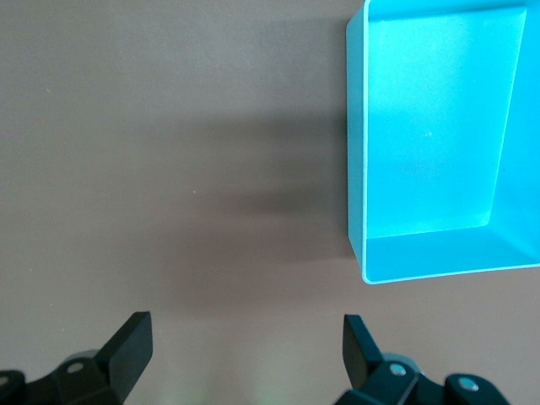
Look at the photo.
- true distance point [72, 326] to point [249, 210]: 13.9 inches
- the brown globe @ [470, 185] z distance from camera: No brown globe in this image
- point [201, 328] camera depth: 21.4 inches
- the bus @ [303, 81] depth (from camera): No bus in this image
